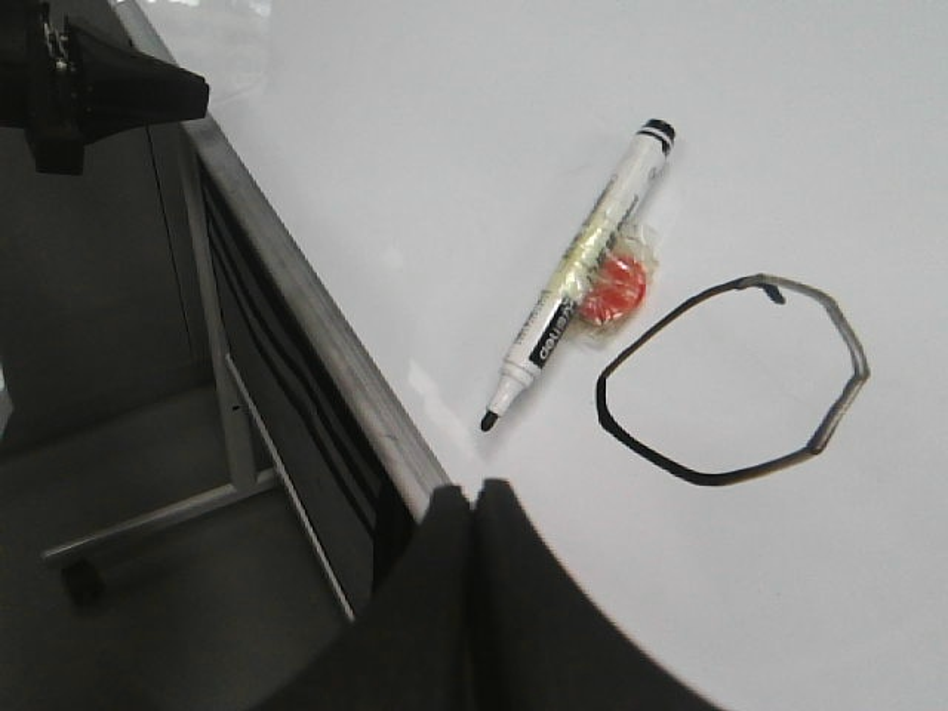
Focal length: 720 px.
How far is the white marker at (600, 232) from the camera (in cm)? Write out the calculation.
True span ≈ 14.1 cm
Opposite edges: (483, 430), (665, 123)
Apparent span = √((665 - 483)² + (430 - 123)²) = 357 px
Depth = focal length × true span / apparent span = 720 × 14.1 / 357 = 28.4 cm
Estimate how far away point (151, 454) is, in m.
1.275
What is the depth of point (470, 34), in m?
0.381
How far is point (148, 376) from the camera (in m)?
1.251
